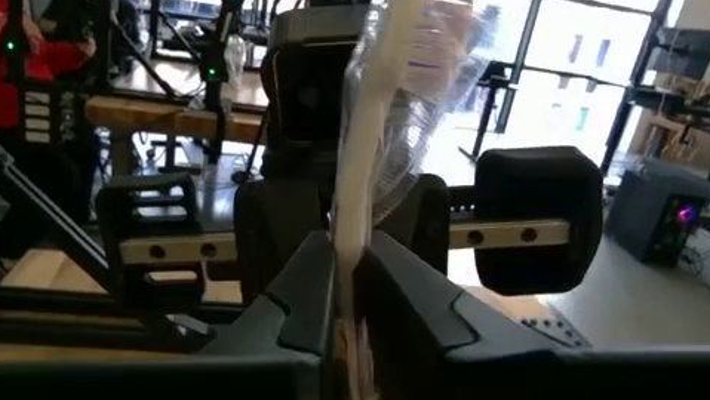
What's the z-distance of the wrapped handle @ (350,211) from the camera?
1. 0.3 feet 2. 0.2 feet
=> 1.
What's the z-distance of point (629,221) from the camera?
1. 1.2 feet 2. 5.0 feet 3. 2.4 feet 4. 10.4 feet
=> 4.
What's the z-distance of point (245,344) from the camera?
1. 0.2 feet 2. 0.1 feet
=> 1.
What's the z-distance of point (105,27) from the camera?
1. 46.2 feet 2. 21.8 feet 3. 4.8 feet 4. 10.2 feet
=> 3.
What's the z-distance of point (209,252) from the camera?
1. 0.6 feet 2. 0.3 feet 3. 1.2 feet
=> 1.
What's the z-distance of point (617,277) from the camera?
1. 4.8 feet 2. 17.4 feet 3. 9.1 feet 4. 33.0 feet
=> 3.
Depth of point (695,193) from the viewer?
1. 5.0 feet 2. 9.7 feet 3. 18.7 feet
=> 2.
